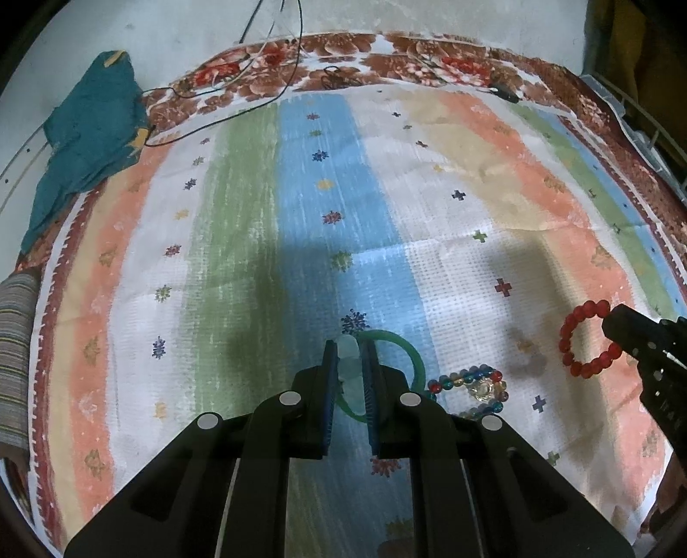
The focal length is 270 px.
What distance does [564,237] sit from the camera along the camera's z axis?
0.24 meters

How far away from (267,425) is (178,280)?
23.5 centimetres

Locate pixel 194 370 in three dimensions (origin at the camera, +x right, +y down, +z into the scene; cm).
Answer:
(-12.8, 7.7, 19.2)

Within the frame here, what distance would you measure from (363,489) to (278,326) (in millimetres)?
148

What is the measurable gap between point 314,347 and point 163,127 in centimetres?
62.3

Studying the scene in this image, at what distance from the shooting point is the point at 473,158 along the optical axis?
313mm

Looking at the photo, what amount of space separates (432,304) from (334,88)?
488 millimetres

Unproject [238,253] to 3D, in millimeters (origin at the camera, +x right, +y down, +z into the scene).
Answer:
(-106, -26, 252)

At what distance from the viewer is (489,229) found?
0.25 meters

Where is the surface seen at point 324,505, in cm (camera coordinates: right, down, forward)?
(-1.5, 16.3, 13.9)

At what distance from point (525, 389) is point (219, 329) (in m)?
0.27

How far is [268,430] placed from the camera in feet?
0.20

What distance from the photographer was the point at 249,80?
482mm

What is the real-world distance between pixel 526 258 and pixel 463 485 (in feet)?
0.85

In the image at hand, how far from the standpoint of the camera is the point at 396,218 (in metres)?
0.26

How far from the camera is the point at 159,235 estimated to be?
0.888ft

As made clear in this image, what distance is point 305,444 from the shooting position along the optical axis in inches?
2.38

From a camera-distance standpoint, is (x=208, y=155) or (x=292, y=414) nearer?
(x=292, y=414)

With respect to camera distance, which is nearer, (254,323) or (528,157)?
(254,323)

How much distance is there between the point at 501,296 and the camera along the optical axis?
0.21 meters

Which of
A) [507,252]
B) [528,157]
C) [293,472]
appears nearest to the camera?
[293,472]

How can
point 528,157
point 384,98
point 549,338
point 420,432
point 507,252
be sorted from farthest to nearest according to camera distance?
point 384,98 → point 528,157 → point 507,252 → point 549,338 → point 420,432
